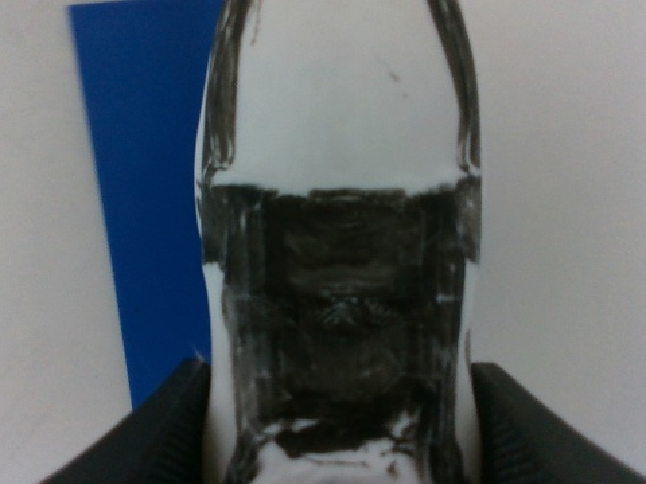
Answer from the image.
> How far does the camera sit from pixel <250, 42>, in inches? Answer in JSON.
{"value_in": 3.7}
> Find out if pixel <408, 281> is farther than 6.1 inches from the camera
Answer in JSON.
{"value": false}
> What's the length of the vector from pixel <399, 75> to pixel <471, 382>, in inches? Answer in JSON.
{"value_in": 2.2}
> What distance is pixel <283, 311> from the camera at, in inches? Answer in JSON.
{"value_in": 3.6}
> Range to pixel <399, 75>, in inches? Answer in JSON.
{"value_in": 3.8}
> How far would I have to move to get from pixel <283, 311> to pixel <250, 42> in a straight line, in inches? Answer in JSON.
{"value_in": 1.7}
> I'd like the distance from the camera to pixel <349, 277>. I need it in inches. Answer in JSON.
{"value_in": 3.6}
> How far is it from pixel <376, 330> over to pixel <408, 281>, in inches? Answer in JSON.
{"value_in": 0.4}
